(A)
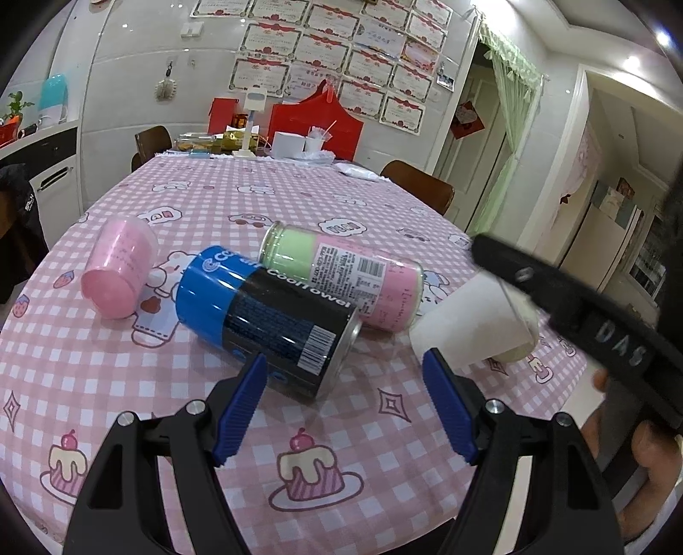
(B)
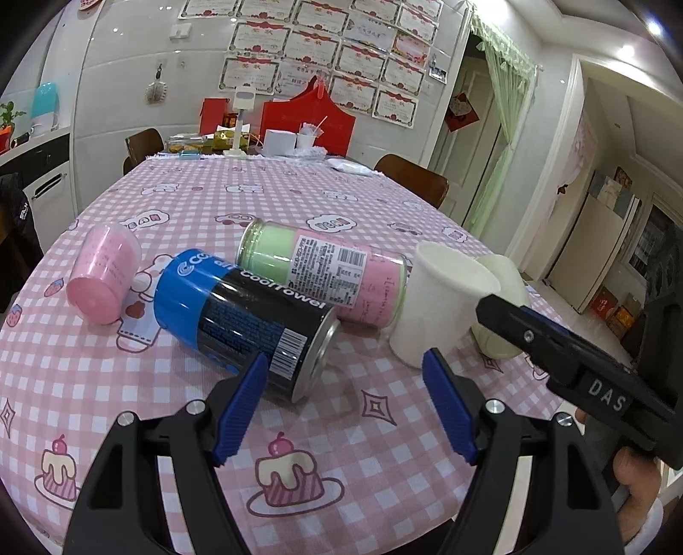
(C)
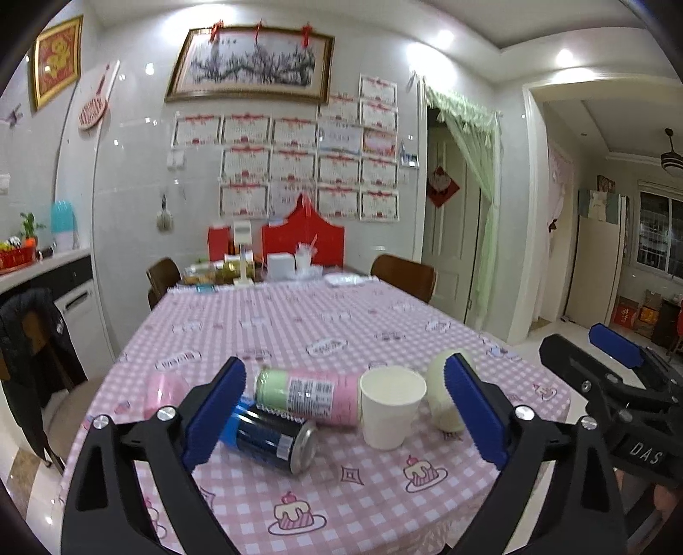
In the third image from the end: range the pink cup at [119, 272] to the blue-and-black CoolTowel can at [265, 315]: 120 millimetres
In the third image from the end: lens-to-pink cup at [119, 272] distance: 136 millimetres
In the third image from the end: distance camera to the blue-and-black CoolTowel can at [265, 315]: 137 millimetres
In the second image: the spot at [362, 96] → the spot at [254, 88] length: 764 millimetres
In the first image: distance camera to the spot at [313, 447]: 135 millimetres
